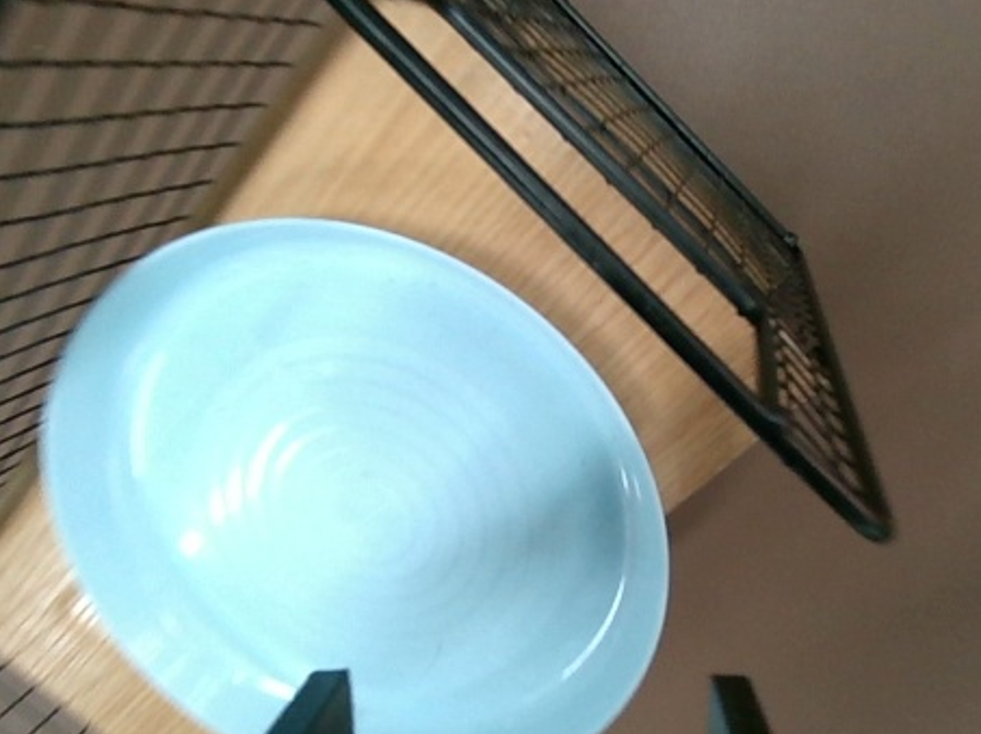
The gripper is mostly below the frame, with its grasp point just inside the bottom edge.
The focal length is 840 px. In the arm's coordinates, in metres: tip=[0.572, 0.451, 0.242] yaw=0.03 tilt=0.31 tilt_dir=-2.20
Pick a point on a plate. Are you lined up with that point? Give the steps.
Plate: pixel (330, 455)
Where the gripper would land: (601, 531)
Offset right in the image ≈ -0.081 m
Offset up in the image ≈ 0.016 m
Image right, in the arm's axes = (cos(yaw), sin(yaw)) = (cos(0.03), sin(0.03)) = (1.000, 0.030)
Image up, in the arm's axes = (-sin(yaw), cos(yaw)) = (-0.030, 1.000)
Move = offset right · image right + offset up · image up = -0.081 · (1.000, 0.030) + 0.016 · (-0.030, 1.000) = (-0.081, 0.014) m
New position = tip + move = (0.572, 0.451) + (-0.081, 0.014) = (0.491, 0.465) m
Distance to move = √((-0.081)² + 0.014²) = 0.082 m
Lined up (within 0.02 m)? 0.082 ≥ 0.02, so no
